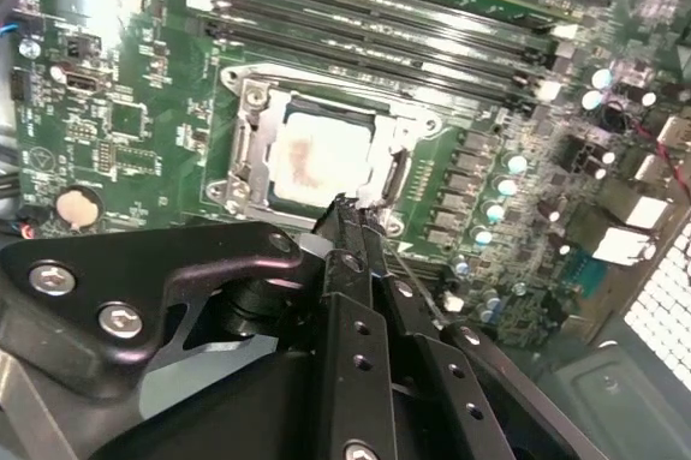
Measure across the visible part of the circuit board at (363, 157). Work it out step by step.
Physical span ≈ 31.3 cm
Endpoints: (22, 157), (684, 157)
Span in the image = 684 - 22 = 662 px
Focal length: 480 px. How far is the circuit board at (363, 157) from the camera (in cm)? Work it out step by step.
Distance from the camera = focal length * physical span / span in the image = 480 * 31.3 / 662 = 22.7 cm
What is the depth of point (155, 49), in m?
0.206
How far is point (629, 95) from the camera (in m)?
0.216
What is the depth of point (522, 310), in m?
0.279
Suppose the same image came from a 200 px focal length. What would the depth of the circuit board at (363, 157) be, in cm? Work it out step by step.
Distance from the camera = focal length * physical span / span in the image = 200 * 31.3 / 662 = 9.5 cm
